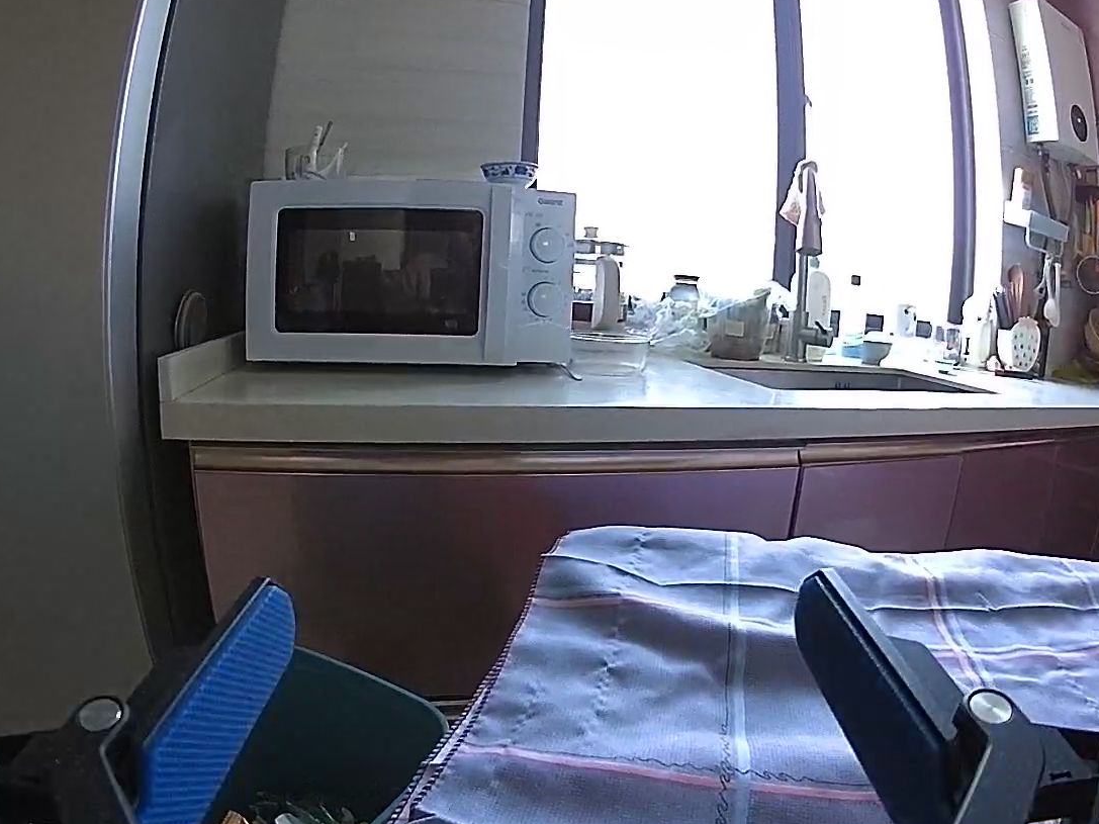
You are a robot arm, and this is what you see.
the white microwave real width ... 24 cm
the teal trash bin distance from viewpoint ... 38 cm
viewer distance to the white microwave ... 79 cm
